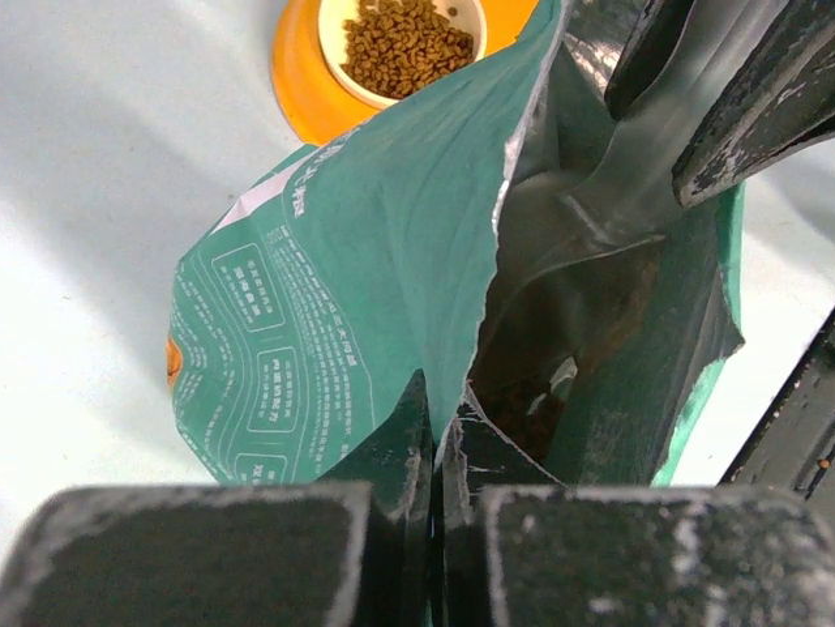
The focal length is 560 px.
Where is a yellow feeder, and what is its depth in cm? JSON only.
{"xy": [324, 111], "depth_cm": 43.5}
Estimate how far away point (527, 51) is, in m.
0.122
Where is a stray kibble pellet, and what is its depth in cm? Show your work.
Location: (409, 48)
Endpoints: (346, 49), (472, 49)
Apparent size = 472 - 346 = 126 px
Physical size ~ 9.9 cm
Distance = focal length * physical size / apparent size = 560 * 9.9 / 126 = 44.0 cm
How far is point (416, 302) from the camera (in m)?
0.118
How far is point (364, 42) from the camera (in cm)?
43.8
